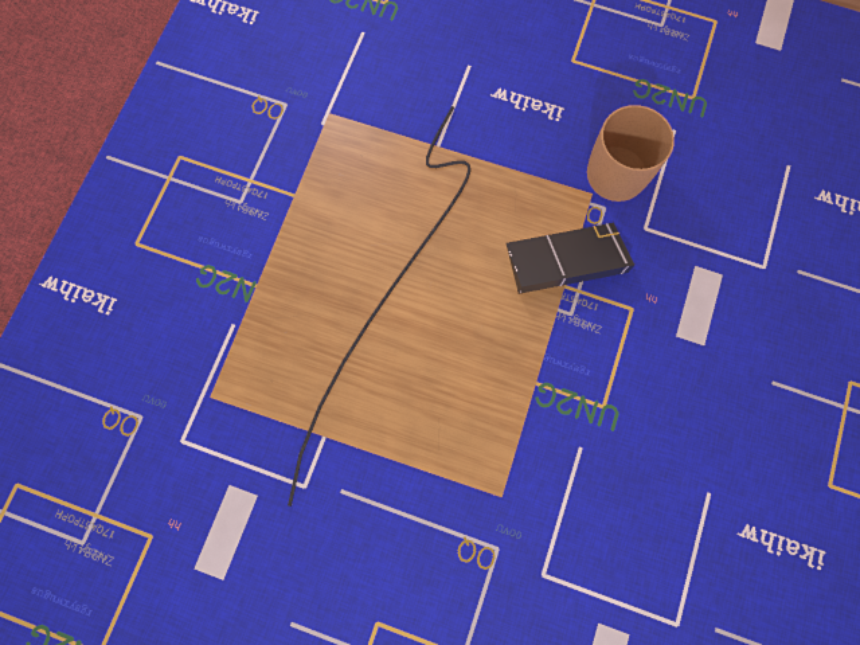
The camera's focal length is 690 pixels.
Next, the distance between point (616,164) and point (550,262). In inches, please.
4 inches
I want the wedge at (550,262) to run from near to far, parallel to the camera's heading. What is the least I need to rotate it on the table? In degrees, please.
77°
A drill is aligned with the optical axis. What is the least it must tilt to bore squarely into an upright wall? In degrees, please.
75°
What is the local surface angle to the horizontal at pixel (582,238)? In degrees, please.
23°
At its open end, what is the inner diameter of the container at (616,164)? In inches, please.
2 inches
